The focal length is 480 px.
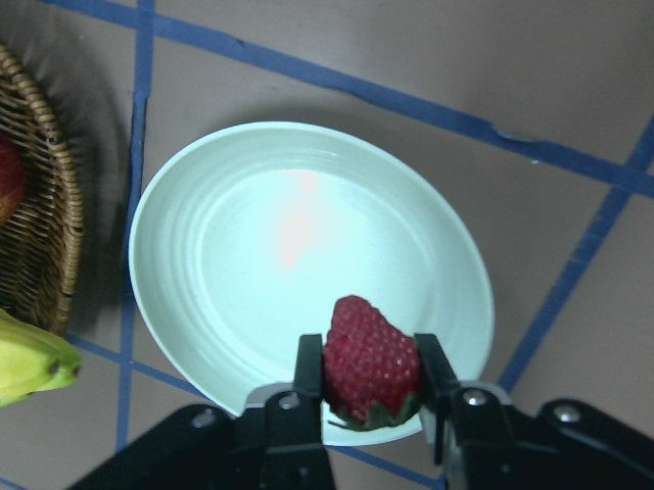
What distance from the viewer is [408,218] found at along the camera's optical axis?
23.0 centimetres

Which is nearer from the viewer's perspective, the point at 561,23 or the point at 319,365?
the point at 319,365

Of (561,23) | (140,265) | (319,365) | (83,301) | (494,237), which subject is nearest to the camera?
(319,365)

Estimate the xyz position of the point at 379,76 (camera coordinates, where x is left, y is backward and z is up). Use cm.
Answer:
(-2.0, -21.8, 7.6)

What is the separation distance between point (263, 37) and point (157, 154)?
0.294 feet

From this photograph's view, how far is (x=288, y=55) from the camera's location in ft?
0.734

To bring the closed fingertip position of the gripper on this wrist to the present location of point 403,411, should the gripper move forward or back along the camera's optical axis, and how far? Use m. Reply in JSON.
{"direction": "back", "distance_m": 0.023}

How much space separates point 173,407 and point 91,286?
110 mm

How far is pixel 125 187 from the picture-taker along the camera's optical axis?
0.278 m

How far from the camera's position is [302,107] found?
0.763 ft

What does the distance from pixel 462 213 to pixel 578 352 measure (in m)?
0.101

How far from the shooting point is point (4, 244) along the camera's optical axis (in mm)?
310

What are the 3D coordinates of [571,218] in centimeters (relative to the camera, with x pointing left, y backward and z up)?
(-11.2, -22.6, 1.2)

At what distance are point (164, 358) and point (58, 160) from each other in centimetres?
16.0

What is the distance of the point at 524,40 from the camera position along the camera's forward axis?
0.652 feet

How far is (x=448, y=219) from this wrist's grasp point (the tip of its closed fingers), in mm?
85

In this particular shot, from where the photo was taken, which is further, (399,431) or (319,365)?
(399,431)

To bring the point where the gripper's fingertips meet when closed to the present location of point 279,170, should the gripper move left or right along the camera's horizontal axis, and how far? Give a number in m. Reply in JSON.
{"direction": "left", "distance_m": 0.039}

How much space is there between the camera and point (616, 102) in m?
0.201

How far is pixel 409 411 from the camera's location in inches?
5.41

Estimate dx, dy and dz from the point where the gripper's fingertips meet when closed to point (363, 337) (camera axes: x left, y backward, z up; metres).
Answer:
(0.003, 0.012, 0.010)

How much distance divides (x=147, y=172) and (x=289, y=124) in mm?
105

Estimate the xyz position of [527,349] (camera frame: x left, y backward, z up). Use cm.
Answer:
(-10.6, -26.3, -5.8)

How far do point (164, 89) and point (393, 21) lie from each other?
121 millimetres

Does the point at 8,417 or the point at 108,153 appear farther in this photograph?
the point at 8,417

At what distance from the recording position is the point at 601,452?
92 millimetres

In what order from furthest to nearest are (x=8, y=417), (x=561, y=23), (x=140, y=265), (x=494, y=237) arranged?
(x=8, y=417) → (x=140, y=265) → (x=494, y=237) → (x=561, y=23)
